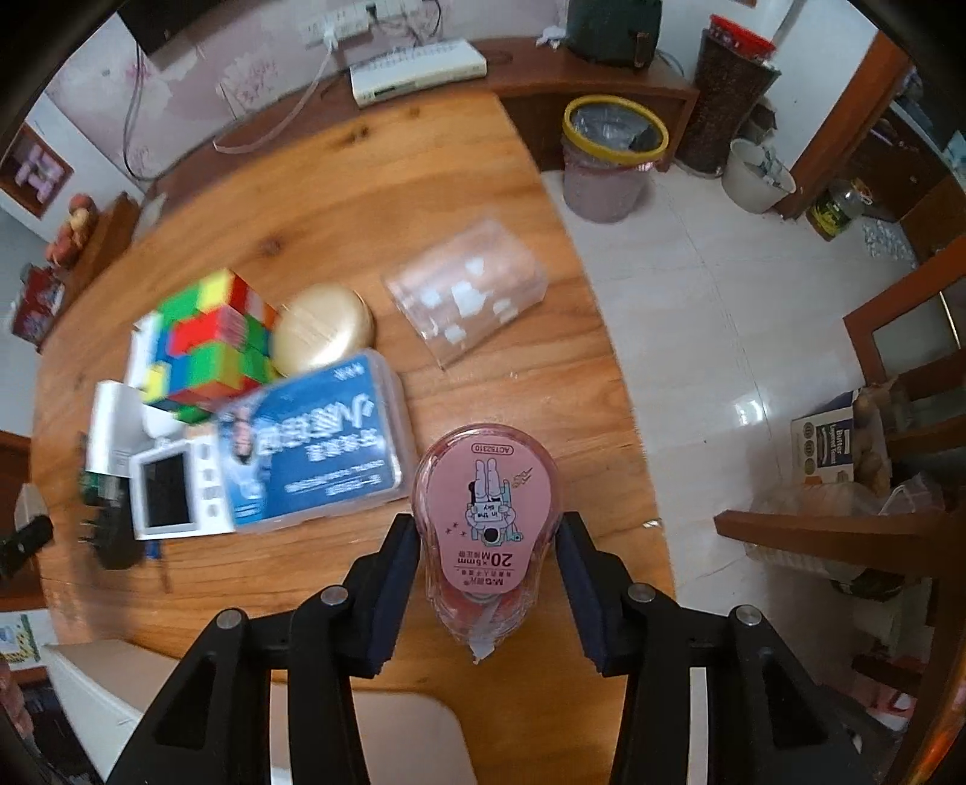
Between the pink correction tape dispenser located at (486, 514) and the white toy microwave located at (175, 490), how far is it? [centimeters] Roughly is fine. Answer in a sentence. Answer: The pink correction tape dispenser located at (486, 514) lies at a distance from the white toy microwave located at (175, 490) of about 16 centimeters.
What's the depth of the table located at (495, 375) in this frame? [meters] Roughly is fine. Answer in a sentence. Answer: In this image, the depth of the table located at (495, 375) is roughly 0.17 meters.
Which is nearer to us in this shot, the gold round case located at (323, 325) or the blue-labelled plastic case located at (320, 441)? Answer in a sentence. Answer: Checking the gold round case located at (323, 325) against the blue-labelled plastic case located at (320, 441), the one with less depth is the blue-labelled plastic case.
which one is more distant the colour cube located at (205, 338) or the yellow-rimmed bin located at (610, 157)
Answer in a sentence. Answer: Depth comparison of the colour cube located at (205, 338) and the yellow-rimmed bin located at (610, 157): the farther is the yellow-rimmed bin.
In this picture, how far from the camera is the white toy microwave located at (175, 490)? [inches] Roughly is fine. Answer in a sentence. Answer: The camera is separated from the white toy microwave located at (175, 490) by 5 inches.
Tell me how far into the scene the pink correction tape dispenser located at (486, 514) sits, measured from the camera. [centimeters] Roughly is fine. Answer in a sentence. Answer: Looking through the camera, the pink correction tape dispenser located at (486, 514) is about 11 centimeters away.
